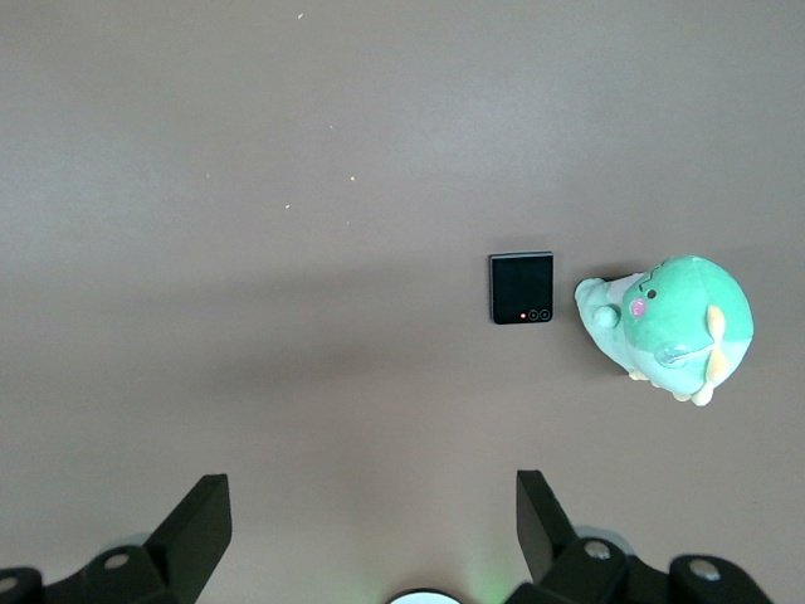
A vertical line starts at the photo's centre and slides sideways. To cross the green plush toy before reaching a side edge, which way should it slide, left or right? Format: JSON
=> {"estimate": "right"}
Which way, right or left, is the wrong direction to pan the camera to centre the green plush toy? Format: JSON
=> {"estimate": "left"}
